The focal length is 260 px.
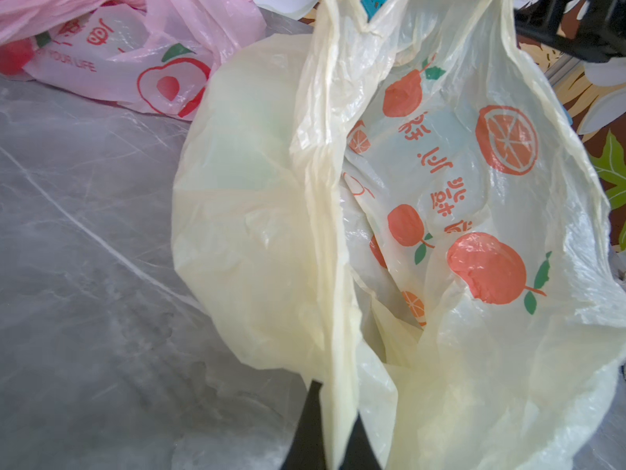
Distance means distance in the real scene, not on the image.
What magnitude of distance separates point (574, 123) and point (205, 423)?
2.940 feet

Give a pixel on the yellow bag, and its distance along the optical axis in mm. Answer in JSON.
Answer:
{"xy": [482, 183], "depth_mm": 227}

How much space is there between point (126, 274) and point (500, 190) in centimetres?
30.4

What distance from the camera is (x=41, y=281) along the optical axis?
186mm

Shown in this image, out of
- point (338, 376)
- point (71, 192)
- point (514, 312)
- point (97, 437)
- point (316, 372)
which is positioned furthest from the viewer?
point (71, 192)

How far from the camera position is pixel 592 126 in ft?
1.85

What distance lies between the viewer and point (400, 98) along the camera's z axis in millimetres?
249

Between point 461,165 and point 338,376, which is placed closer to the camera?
point 338,376

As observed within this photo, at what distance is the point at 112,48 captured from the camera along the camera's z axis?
20.8 cm

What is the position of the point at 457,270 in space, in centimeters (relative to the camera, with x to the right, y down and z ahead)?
(13.1, 3.0, 23.1)

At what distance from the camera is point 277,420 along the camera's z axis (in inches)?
7.61

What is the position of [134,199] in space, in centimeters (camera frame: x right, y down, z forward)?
(-14.8, -2.8, 22.9)

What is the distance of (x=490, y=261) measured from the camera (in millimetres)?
214

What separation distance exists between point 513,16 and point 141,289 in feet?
1.02

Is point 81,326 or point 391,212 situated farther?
point 391,212

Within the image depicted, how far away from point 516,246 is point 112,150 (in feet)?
1.15

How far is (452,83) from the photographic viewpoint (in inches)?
8.54

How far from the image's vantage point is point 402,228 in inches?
11.40
